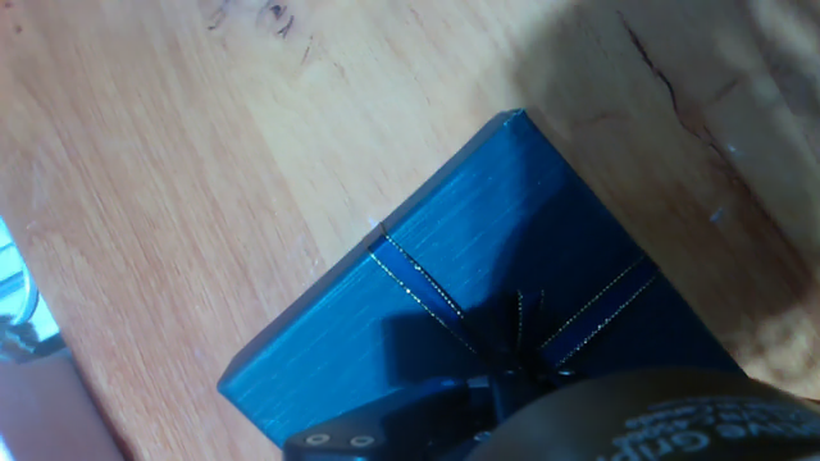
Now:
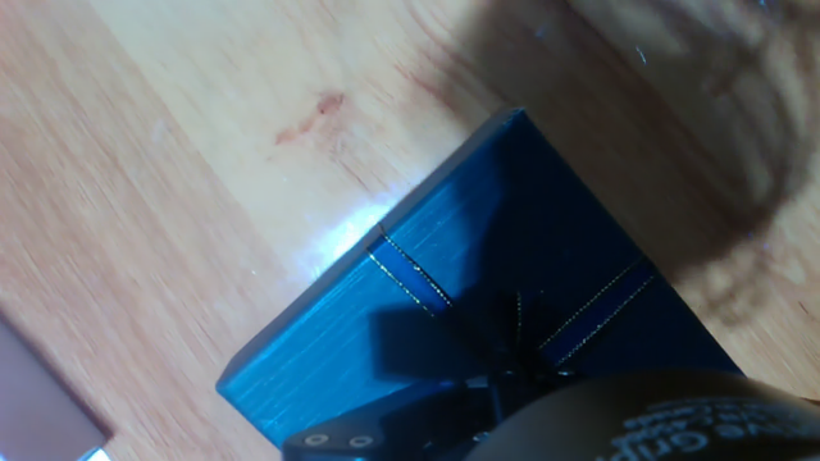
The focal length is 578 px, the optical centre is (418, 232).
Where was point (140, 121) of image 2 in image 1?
[279, 237]
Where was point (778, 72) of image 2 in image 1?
out of view
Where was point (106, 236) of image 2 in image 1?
[222, 348]
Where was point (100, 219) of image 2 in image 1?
[219, 330]
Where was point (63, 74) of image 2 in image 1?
[210, 178]
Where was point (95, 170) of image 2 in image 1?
[224, 279]
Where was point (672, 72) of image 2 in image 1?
out of view
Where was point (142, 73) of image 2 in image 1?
[290, 190]
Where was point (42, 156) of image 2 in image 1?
[173, 256]
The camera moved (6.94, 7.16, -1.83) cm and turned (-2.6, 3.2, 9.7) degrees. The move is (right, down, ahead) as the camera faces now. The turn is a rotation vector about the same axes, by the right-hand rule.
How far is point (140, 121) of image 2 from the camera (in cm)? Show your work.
Match in image 1: (279, 237)
Lens distortion: small
Corrected for the turn = (279, 237) rotated by (2.6, -3.2, -9.7) degrees = (245, 237)
Shift in y = 237 - 121 = 116 px
Pixels from centre = 237 - 232 = 5 px
Depth = (focal length × move down - pixels from centre × move ahead) / shift = (578 × 7.16 - 5 × (-1.83)) / 116 = (4138.48 - (-9.15)) / 116 = 4147.63 / 116 = 35.8 cm
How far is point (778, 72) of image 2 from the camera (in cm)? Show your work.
Match in image 1: out of view, so can't triangulate
Estimated depth ≈ 34.8 cm
